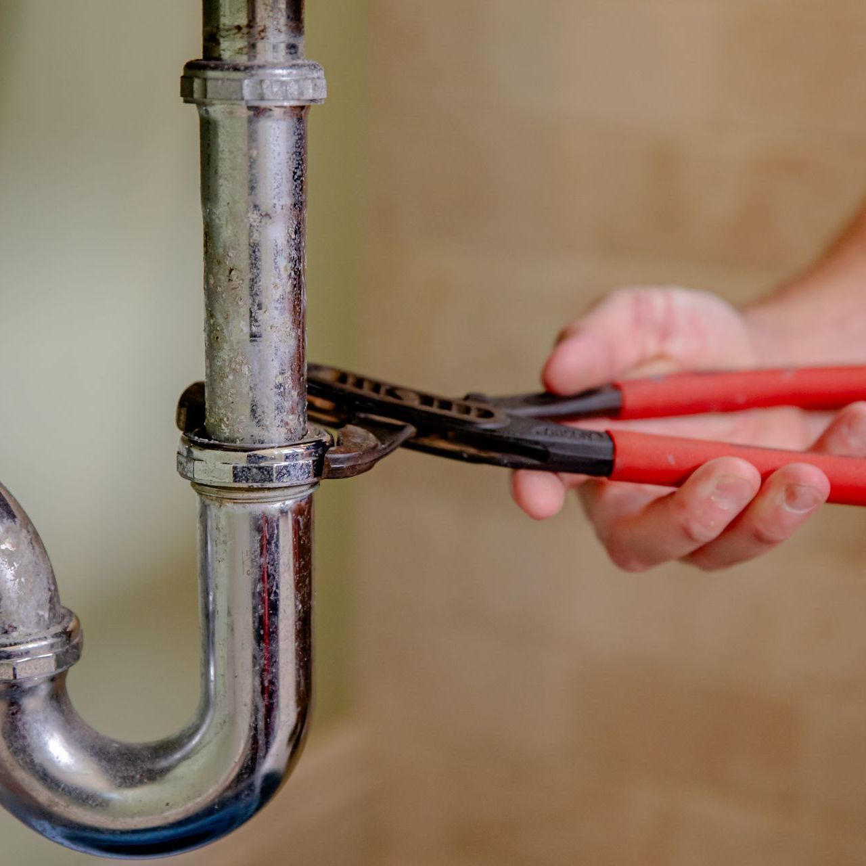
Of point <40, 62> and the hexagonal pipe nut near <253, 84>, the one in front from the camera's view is the hexagonal pipe nut near <253, 84>.
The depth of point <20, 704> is 20.9 inches.
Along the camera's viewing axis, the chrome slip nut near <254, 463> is 20.2 inches out.
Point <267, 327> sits 20.2 inches from the camera.
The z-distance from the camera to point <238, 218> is 19.9 inches.
